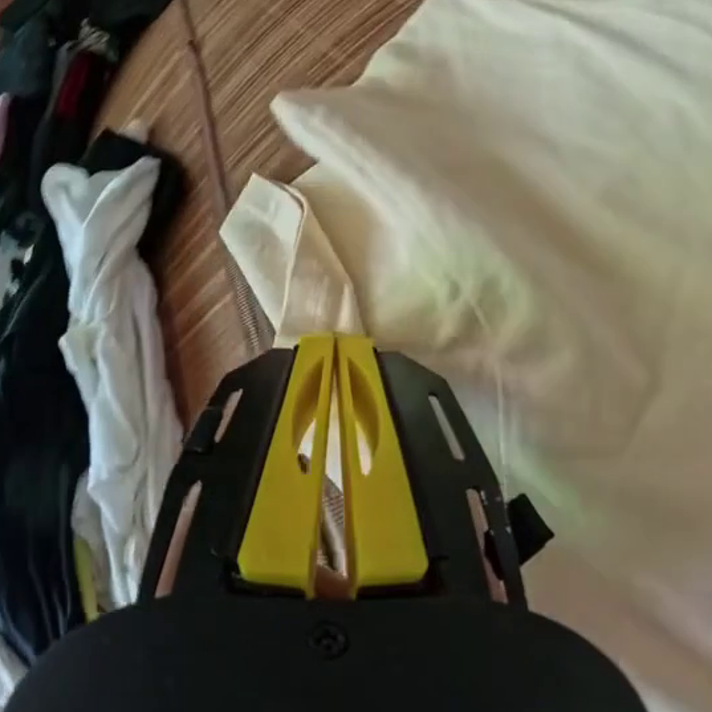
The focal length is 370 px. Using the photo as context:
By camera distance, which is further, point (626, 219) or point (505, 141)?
point (505, 141)

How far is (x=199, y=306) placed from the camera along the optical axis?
295 mm

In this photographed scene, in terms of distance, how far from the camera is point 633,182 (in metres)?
0.137

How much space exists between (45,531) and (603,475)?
430mm

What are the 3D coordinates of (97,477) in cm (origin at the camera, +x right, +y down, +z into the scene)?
(-20.5, 9.9, 24.5)

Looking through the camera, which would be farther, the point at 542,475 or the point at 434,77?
the point at 434,77

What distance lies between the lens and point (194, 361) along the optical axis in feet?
0.943

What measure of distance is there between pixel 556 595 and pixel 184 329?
0.318 meters

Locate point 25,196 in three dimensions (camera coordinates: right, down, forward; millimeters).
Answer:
(-798, -391, 637)

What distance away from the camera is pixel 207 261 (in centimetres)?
29.8

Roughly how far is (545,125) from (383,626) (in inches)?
8.58

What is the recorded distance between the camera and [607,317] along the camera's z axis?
0.140 meters

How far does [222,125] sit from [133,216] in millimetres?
134

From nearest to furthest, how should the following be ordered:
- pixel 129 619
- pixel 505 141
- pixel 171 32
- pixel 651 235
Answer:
pixel 129 619 < pixel 651 235 < pixel 505 141 < pixel 171 32

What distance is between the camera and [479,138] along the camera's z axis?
0.188 metres

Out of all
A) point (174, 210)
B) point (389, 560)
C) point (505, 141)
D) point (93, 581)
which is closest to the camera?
point (389, 560)

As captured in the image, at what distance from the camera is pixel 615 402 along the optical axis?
0.443 feet

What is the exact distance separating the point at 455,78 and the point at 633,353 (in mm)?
189

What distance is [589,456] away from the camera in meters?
0.137

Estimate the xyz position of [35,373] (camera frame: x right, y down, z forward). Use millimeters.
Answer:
(-322, 19, 291)

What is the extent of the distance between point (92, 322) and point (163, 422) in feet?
0.385

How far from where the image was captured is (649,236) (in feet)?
0.435
